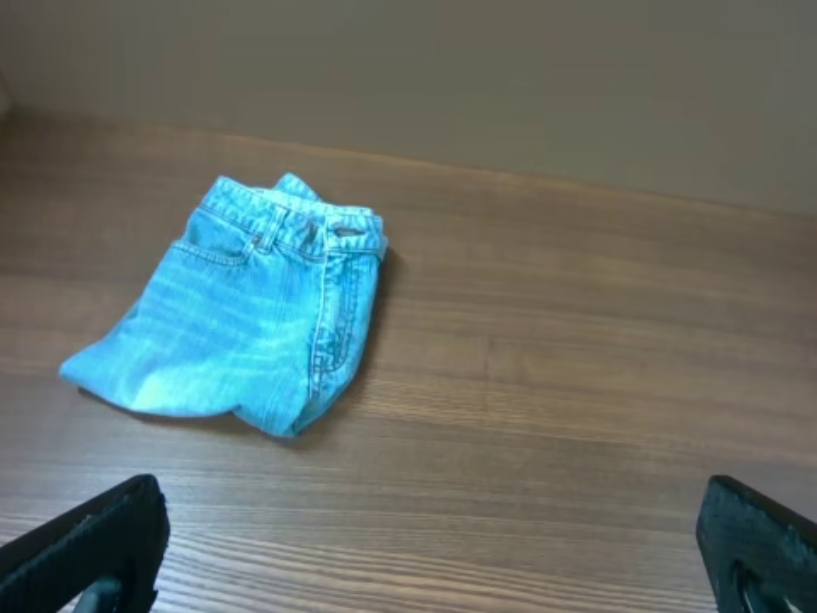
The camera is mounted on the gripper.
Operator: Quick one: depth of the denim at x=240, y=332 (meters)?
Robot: around 0.514 metres
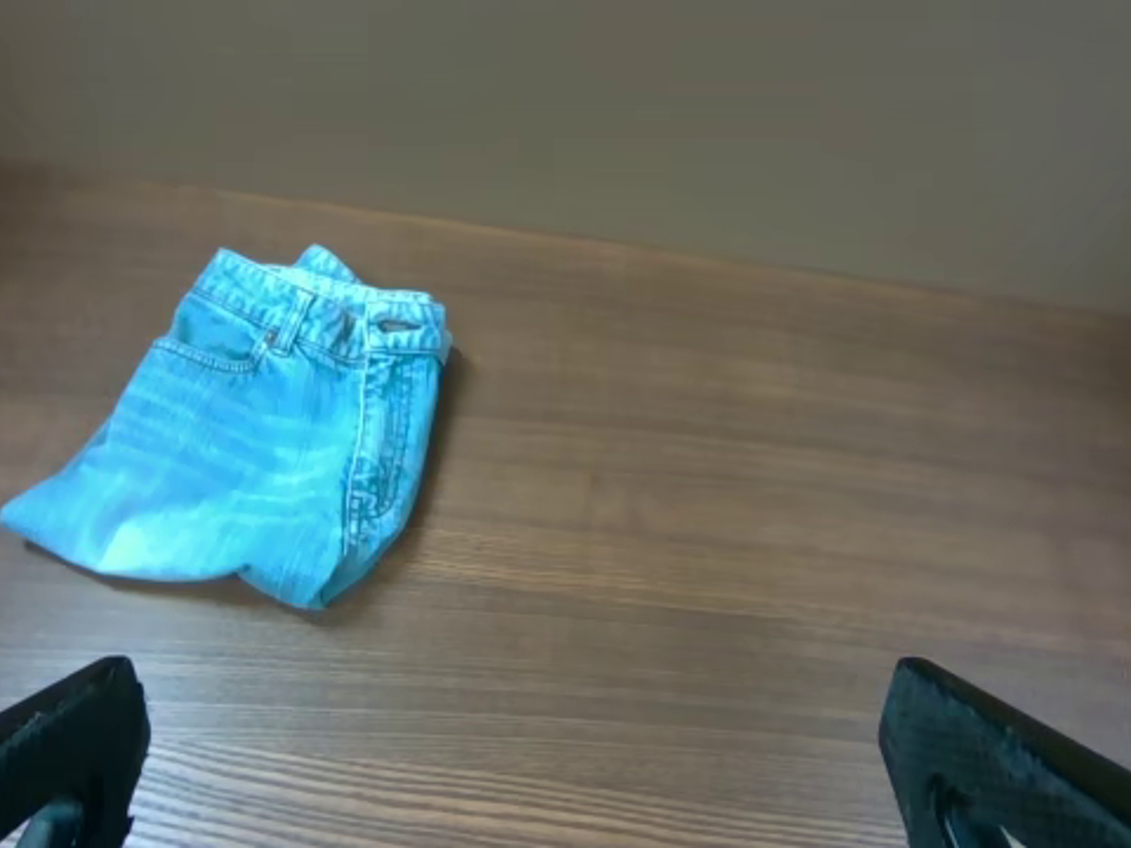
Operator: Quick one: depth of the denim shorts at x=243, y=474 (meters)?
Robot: around 0.511 metres
